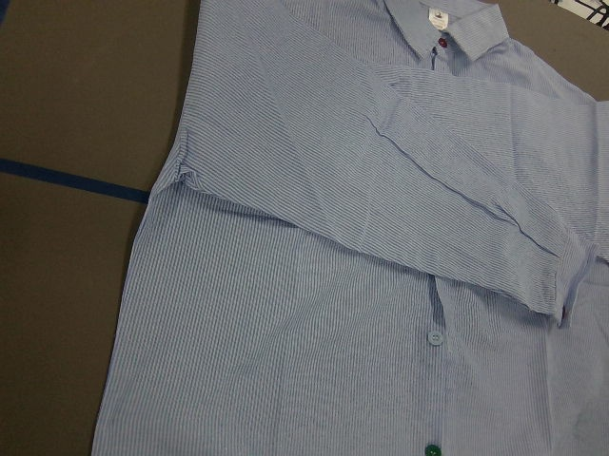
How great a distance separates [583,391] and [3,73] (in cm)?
59.7

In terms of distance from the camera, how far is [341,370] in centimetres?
36.4

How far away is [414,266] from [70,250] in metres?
0.286

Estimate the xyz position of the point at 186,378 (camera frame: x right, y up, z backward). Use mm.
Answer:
(-86, -107, -321)

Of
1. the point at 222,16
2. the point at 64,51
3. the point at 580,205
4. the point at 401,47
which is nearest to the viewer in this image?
the point at 64,51

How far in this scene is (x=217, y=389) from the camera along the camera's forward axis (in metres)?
0.326

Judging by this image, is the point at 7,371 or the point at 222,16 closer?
the point at 7,371

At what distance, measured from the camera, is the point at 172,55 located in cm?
37.7

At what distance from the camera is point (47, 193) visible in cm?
31.8

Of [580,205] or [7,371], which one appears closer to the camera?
[7,371]

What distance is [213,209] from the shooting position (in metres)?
0.359

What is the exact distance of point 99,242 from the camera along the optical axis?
1.059 ft

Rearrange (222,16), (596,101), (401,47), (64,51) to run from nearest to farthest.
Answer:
(64,51) < (222,16) < (401,47) < (596,101)

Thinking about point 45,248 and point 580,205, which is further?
point 580,205

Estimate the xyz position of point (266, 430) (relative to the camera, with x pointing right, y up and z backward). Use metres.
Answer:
(-0.029, -0.151, -0.333)

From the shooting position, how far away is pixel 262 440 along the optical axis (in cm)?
33.0

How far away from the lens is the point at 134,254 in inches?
12.95

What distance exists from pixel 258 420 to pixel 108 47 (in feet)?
1.044

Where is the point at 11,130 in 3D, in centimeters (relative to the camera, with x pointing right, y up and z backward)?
(-21.1, 7.2, -31.8)

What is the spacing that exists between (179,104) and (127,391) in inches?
8.94

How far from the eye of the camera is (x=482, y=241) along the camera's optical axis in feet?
1.469

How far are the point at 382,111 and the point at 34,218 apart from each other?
0.318 metres

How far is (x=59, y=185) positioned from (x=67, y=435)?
0.564ft
